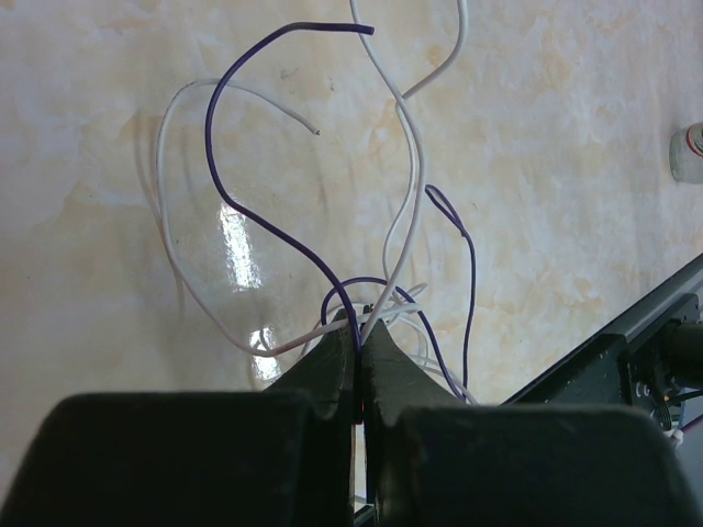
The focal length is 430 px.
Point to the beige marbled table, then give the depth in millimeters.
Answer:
(571, 165), 322 millimeters

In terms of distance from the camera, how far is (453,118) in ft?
0.78

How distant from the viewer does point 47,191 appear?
0.416ft

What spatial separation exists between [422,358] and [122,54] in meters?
0.18

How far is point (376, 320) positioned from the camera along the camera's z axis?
5.07 inches

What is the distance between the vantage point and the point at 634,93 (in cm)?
39.5

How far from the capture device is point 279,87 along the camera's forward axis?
0.568ft

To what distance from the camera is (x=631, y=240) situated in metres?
0.39

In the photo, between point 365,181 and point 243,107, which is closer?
point 243,107

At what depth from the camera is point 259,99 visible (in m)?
0.17

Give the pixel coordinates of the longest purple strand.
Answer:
(221, 190)

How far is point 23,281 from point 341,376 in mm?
102

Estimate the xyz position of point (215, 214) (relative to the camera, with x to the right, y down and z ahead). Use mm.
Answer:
(-52, -18, 158)

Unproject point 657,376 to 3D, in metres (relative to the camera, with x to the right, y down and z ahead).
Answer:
(0.273, 0.102, 0.386)

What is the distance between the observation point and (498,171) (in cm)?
26.5

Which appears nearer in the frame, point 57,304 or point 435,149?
point 57,304

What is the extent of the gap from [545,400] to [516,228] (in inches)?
10.33

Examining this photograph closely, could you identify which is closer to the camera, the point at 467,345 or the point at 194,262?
the point at 194,262

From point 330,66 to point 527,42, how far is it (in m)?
0.17
